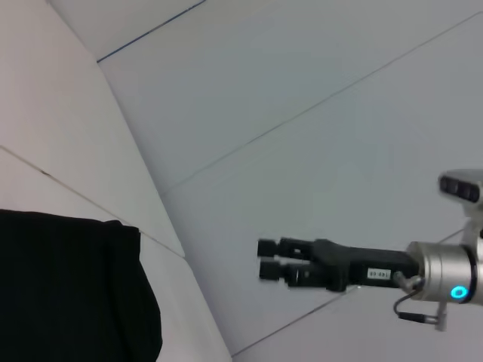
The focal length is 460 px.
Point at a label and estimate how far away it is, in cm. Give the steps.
Location: (383, 274)
Edge pixels: (367, 273), (390, 275)
Size in pixels = sqrt((390 - 367)^2 + (275 - 273)^2) = 23 px
Actual size ≈ 2.3 cm
Depth = focal length * actual size / size in pixels = 460 * 2.3 / 23 = 46.0 cm
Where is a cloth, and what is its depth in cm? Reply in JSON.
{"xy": [68, 289], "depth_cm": 39.4}
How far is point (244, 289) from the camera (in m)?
0.87
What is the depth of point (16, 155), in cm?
45.1
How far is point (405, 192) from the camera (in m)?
0.86
